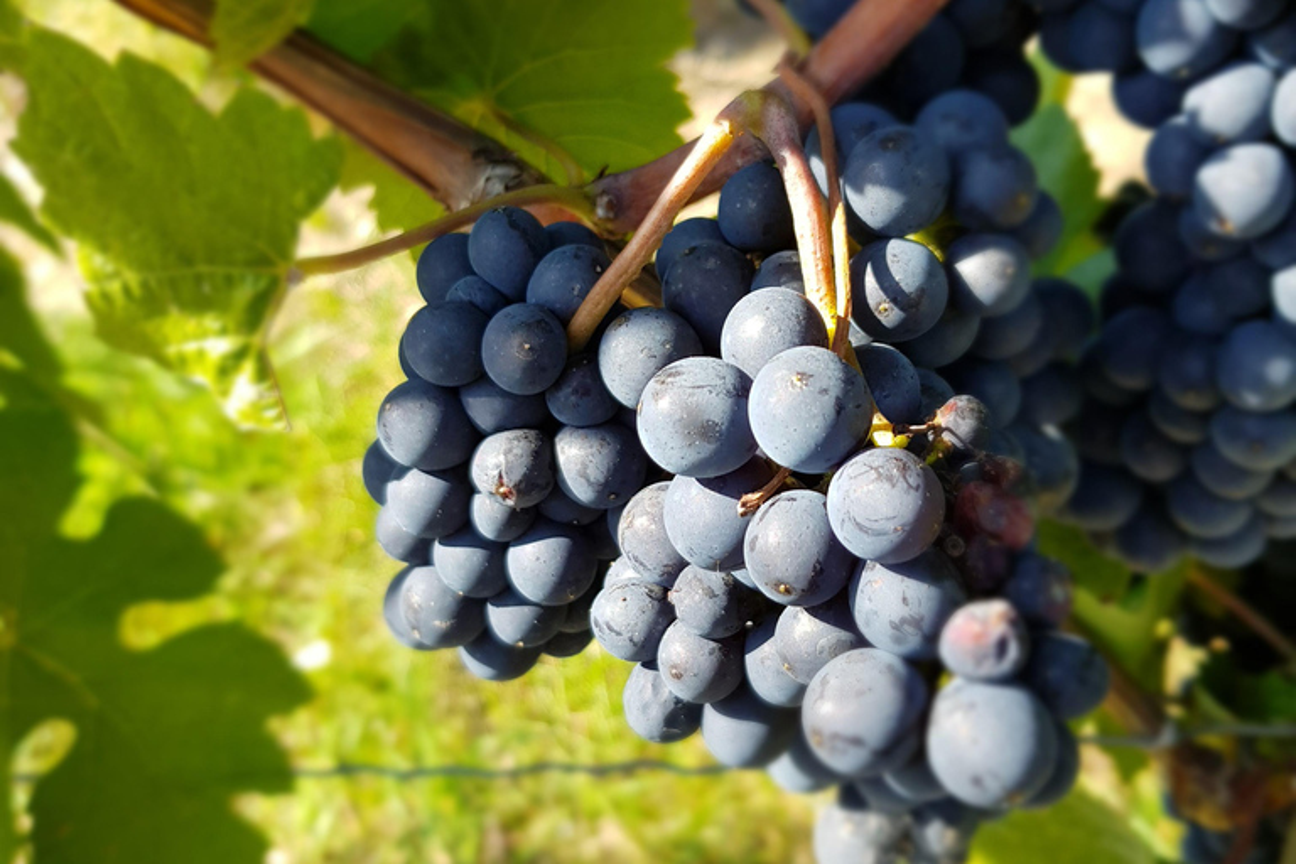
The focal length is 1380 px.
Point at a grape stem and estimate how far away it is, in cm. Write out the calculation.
Position in the image: (441, 228)
Opposite edges: (289, 272), (579, 191)
Size in the image = √((579 - 289)² + (272 - 191)²) = 301 px
Physical size ≈ 4.2 cm
Depth = focal length × physical size / size in the image = 1380 × 4.2 / 301 = 19.3 cm
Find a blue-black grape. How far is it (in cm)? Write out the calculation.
Position in the image: (991, 743)
Opposite edges: (934, 701), (1043, 783)
Size in the image = √((1043 - 934)² + (783 - 701)²) = 136 px
Physical size ≈ 1.6 cm
Depth = focal length × physical size / size in the image = 1380 × 1.6 / 136 = 16.2 cm
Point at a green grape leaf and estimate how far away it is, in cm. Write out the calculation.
Position in the image: (172, 208)
Opposite edges: (37, 29), (280, 421)
Size in the image = √((280 - 37)² + (421 - 29)²) = 461 px
Physical size ≈ 8.0 cm
Depth = focal length × physical size / size in the image = 1380 × 8.0 / 461 = 23.9 cm
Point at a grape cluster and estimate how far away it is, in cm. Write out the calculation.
Position in the image: (502, 451)
Opposite edges: (488, 677), (512, 208)
Size in the image = √((512 - 488)² + (677 - 208)²) = 470 px
Physical size ≈ 5.9 cm
Depth = focal length × physical size / size in the image = 1380 × 5.9 / 470 = 17.3 cm
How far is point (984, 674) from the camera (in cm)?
16.0
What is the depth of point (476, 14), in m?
0.227
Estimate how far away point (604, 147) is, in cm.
22.4
